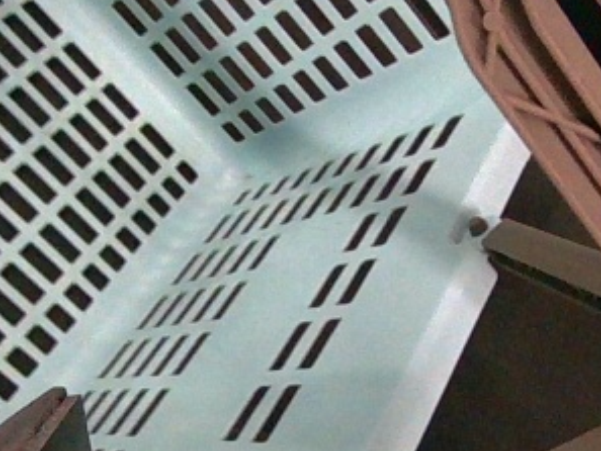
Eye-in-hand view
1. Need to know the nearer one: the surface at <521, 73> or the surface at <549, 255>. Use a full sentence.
Checking the surface at <521, 73> against the surface at <549, 255>, the one with less depth is the surface at <521, 73>.
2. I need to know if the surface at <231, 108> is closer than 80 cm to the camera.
Yes.
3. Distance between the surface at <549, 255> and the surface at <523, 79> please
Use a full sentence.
The direct distance between the surface at <549, 255> and the surface at <523, 79> works out to 11.3 cm.
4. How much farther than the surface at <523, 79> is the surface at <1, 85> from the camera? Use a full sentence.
From the camera, the surface at <1, 85> is more distant than the surface at <523, 79> by 26.8 cm.
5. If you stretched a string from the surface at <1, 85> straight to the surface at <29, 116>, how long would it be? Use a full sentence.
Between the surface at <1, 85> and the surface at <29, 116>, the distance is 1.9 cm.
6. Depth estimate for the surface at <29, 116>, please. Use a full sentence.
The distance from the camera to the surface at <29, 116> is 40.0 cm.
